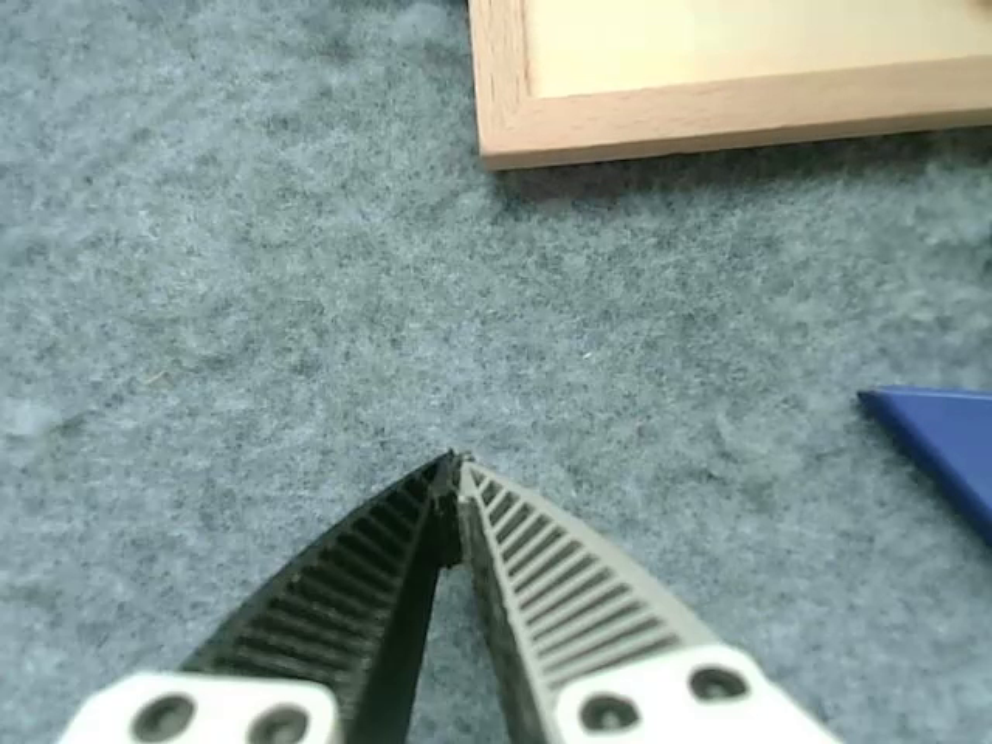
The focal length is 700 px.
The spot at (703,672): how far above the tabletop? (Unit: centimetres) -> ~5.4 centimeters.
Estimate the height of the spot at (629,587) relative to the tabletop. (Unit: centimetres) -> ~3.9 centimeters.
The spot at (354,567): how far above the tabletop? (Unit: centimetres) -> ~3.3 centimeters.
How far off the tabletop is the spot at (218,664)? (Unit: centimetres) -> ~5.0 centimeters.
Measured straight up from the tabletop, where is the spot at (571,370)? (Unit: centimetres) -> ~0.0 centimeters.
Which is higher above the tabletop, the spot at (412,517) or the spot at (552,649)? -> The spot at (552,649).
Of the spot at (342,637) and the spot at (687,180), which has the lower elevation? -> The spot at (687,180).
